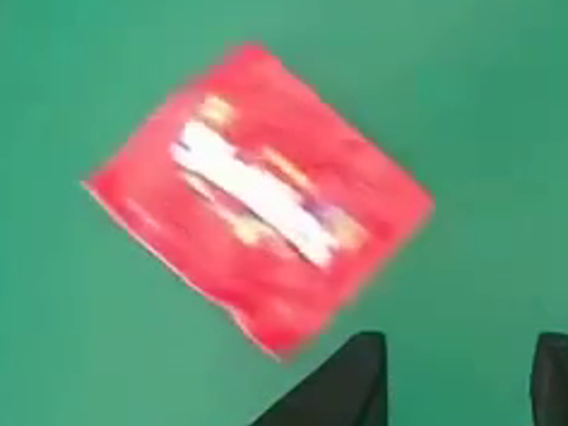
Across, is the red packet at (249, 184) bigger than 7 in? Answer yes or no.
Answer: No
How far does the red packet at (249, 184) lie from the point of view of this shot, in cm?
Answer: 24.9
